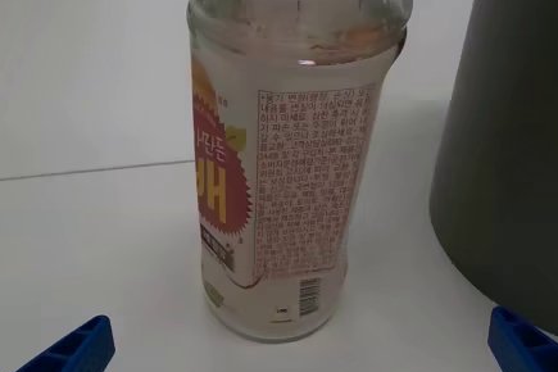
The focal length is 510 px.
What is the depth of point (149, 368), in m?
0.21
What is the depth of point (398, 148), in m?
0.34
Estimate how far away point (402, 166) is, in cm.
32.7
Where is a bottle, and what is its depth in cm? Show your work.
Pixel: (296, 105)
Opposite edges: (190, 57), (397, 57)
Apparent size = 397 - 190 = 207 px
Actual size ~ 6.1 cm
Depth = focal length * actual size / apparent size = 510 * 6.1 / 207 = 15.0 cm
